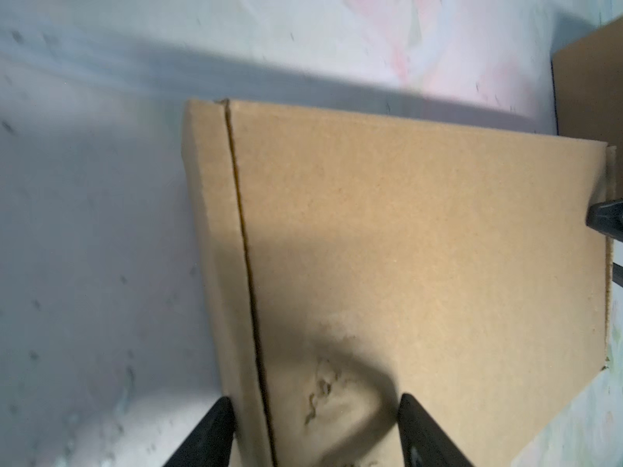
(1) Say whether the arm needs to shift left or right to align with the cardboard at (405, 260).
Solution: right
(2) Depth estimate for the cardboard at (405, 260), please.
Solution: 9.8 centimetres
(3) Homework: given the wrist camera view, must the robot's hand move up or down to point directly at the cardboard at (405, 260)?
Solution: up
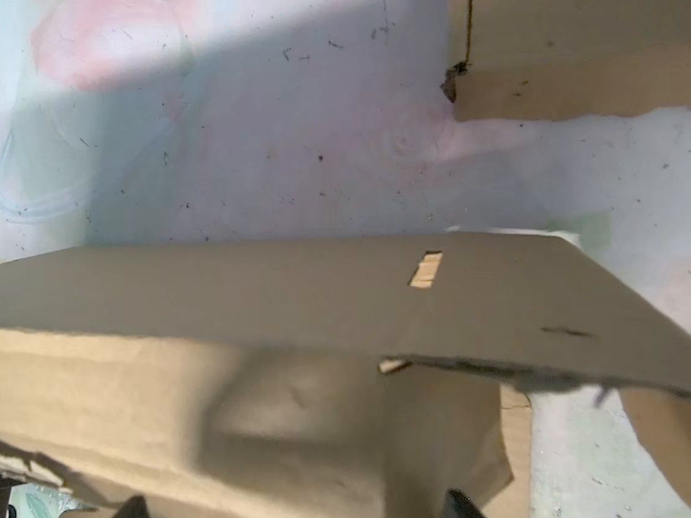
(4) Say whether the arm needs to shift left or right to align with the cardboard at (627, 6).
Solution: right
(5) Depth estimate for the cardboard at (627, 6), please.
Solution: 14.7 centimetres
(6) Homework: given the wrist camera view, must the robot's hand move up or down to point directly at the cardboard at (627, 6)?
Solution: up
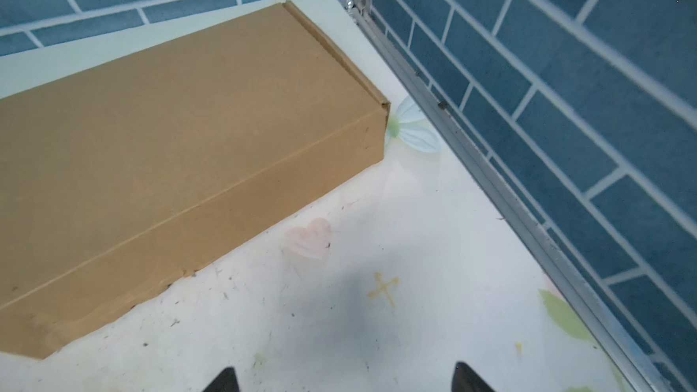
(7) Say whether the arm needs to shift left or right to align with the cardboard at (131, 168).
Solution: left
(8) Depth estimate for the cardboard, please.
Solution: 17.2 centimetres
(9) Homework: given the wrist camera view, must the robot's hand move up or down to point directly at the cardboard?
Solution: up
